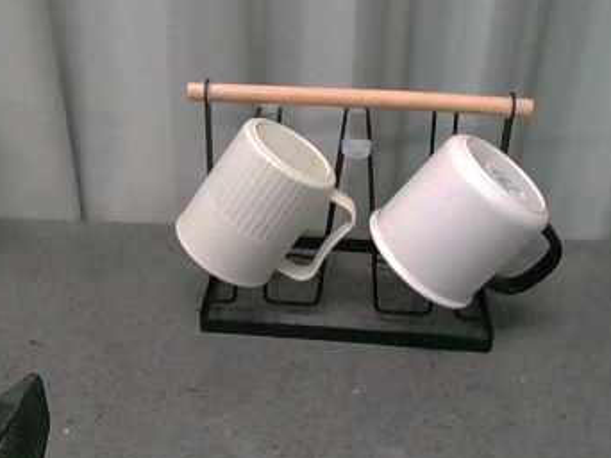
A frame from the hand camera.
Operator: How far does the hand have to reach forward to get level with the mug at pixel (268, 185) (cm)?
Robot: The mug at pixel (268, 185): 34.9 centimeters.
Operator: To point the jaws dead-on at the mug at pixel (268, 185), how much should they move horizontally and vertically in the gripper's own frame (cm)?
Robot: Move 0.8 centimeters to the left and 13.9 centimeters down.
